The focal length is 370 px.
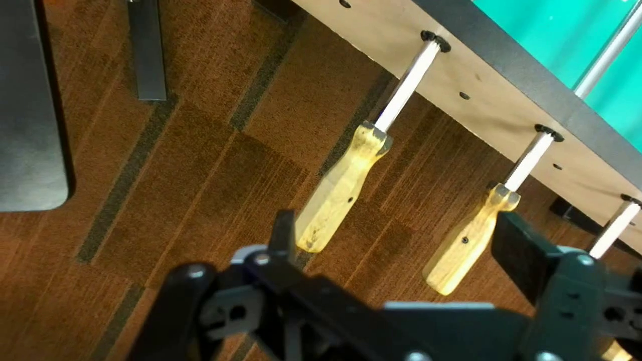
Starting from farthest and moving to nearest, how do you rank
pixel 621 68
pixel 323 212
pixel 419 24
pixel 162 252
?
pixel 162 252, pixel 621 68, pixel 419 24, pixel 323 212

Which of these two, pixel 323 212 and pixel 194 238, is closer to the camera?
pixel 323 212

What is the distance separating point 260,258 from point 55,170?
27.2 centimetres

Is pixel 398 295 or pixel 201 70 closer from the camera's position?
pixel 201 70

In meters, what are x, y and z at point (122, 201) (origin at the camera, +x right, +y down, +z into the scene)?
(-0.585, 0.059, 1.069)

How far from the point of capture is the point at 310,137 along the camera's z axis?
1.089 meters

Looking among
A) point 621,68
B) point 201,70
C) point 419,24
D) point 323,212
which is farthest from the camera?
point 201,70

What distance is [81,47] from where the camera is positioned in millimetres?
938

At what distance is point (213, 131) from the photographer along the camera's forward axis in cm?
104.7

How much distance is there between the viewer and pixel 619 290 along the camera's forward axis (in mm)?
111

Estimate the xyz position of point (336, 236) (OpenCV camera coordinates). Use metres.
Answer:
(0.041, 0.175, 1.171)

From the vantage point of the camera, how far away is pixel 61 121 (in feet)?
0.967

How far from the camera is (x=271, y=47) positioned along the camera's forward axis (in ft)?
3.294

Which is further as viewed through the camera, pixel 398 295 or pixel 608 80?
pixel 398 295

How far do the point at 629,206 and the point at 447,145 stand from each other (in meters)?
0.720

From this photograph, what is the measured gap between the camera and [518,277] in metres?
0.138

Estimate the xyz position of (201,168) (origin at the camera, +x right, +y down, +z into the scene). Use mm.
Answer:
(-357, -37, 1073)

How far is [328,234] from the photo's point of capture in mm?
307

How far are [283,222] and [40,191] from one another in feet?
0.875

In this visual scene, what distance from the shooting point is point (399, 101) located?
0.307 meters

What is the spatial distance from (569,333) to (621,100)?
503 mm

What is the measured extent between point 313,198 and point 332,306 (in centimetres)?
22.2

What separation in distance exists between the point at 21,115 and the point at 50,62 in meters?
0.046
